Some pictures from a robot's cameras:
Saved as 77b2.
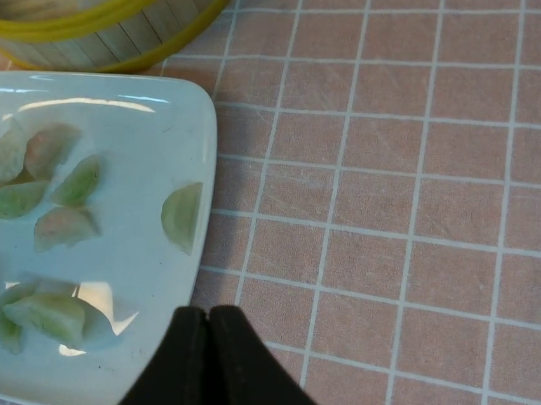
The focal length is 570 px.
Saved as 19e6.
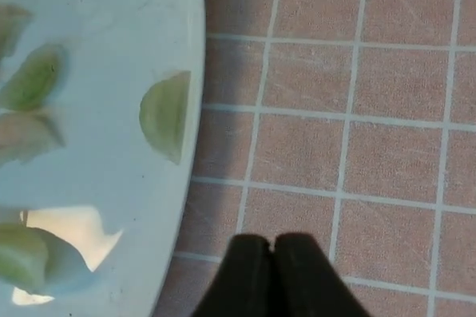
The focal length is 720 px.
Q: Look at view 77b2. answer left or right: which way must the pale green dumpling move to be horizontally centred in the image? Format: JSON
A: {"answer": "right"}
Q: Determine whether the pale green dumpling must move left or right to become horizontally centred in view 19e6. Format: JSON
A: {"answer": "right"}
